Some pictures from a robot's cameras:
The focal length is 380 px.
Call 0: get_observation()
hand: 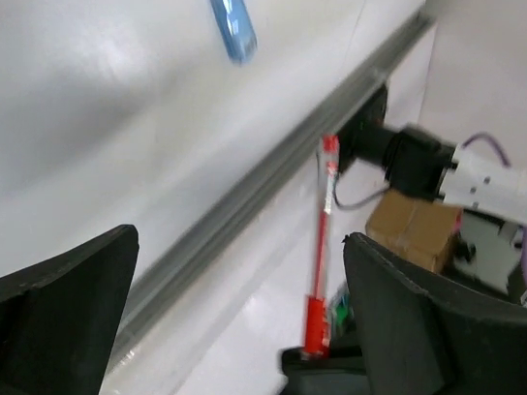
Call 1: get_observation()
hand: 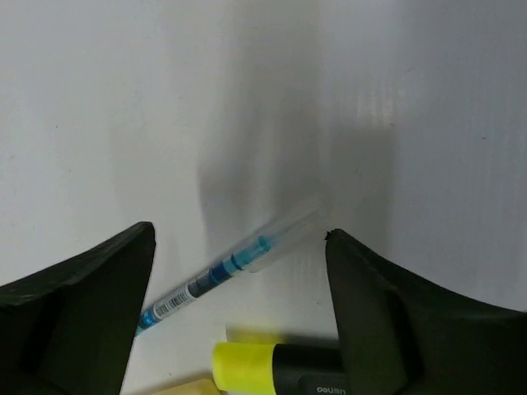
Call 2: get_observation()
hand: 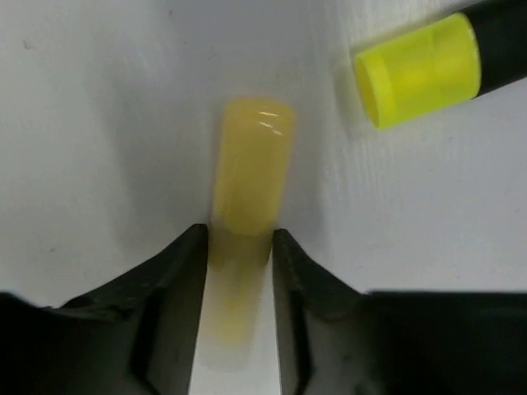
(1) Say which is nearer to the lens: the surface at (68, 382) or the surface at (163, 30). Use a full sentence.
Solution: Between the surface at (163, 30) and the surface at (68, 382), the nearer to the camera turns out to be the surface at (68, 382).
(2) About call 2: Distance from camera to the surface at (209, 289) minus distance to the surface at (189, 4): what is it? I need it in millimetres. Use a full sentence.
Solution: Relative to the camera, the surface at (209, 289) is deeper than the surface at (189, 4) by 41 millimetres.
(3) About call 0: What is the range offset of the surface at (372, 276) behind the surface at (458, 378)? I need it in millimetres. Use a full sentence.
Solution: Relative to the camera, the surface at (372, 276) is deeper than the surface at (458, 378) by 46 millimetres.
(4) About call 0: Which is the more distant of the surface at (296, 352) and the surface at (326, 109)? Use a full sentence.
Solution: Comparing the surface at (326, 109) and the surface at (296, 352), the more distant object is the surface at (326, 109).
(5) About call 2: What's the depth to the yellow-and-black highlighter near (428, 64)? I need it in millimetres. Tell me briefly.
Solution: The depth of the yellow-and-black highlighter near (428, 64) is 115 millimetres.
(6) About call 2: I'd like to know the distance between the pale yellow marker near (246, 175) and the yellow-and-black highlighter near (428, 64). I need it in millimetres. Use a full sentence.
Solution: The segment joining the pale yellow marker near (246, 175) and the yellow-and-black highlighter near (428, 64) has a length of 67 millimetres.
